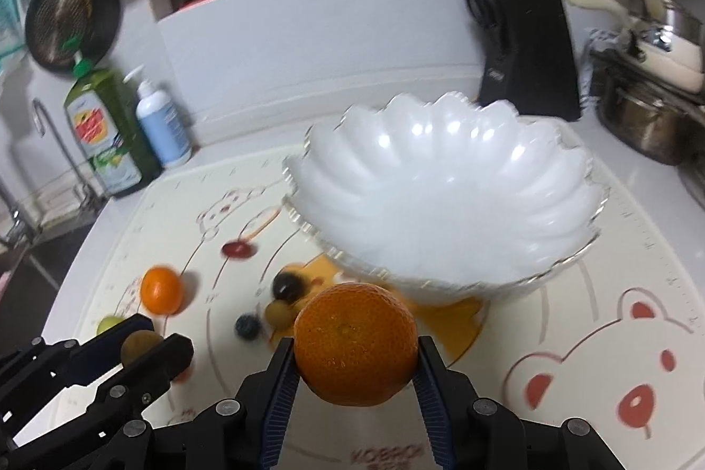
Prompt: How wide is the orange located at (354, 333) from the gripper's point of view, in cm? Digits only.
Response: 4.2

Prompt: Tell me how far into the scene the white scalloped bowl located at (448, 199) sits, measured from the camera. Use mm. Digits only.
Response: 318

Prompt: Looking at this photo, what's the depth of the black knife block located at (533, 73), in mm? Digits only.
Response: 365

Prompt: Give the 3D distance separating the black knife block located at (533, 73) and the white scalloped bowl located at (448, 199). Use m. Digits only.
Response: 0.270

